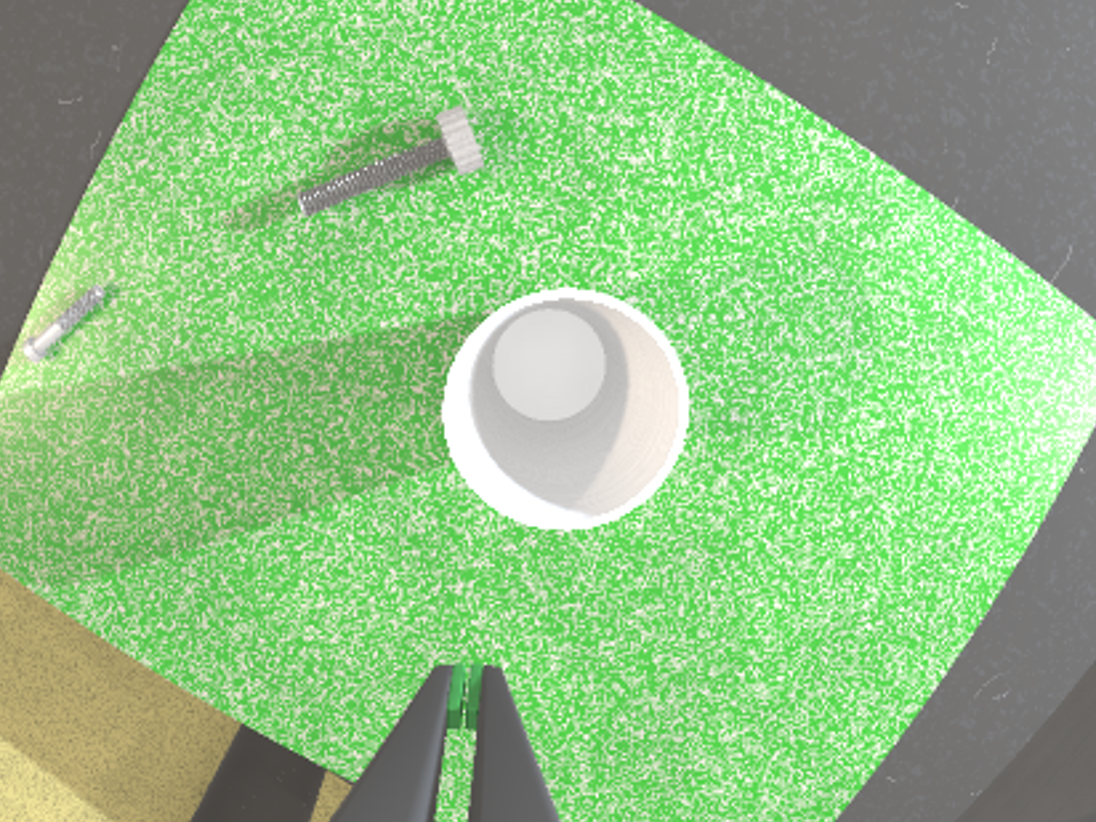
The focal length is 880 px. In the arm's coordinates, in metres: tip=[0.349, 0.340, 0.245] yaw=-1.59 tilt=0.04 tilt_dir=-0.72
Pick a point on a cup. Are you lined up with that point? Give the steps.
Cup: at (565, 408)
Where the gripper would land: (485, 453)
Offset right in the picture ≈ 0.035 m
Offset up in the picture ≈ 0.001 m
Picture right, in the arm's axes = (cos(yaw), sin(yaw)) = (cos(-1.59), sin(-1.59)) = (-0.019, -1.000)
Picture up, in the arm's axes = (-sin(yaw), cos(yaw)) = (1.000, -0.019)
Move = offset right × picture right + offset up × picture up = 0.035 × (-0.019, -1.000) + 0.001 × (1.000, -0.019) = (0.000, -0.035) m
Goal = tip + move = (0.349, 0.340) + (0.000, -0.035) = (0.349, 0.305) m
Distance to move = √(0.000² + (-0.035)²) = 0.035 m
Lined up (within 0.02 m)? 0.035 ≥ 0.02, so no
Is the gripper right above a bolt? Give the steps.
Bolt: at (395, 168)
Where the gripper would land: (485, 453)
Offset right in the picture ≈ -0.039 m
Offset up in the picture ≈ 0.107 m
Picture right, in the arm's axes = (cos(yaw), sin(yaw)) = (cos(-1.59), sin(-1.59)) = (-0.019, -1.000)
Picture up, in the arm's axes = (-sin(yaw), cos(yaw)) = (1.000, -0.019)
Move = offset right × picture right + offset up × picture up = -0.039 × (-0.019, -1.000) + 0.107 × (1.000, -0.019) = (0.108, 0.037) m
Goal = tip + move = (0.349, 0.340) + (0.108, 0.037) = (0.457, 0.377) m
Distance to move = √(0.108² + 0.037²) = 0.114 m
Lined up (within 0.02 m)? 0.114 ≥ 0.02, so no
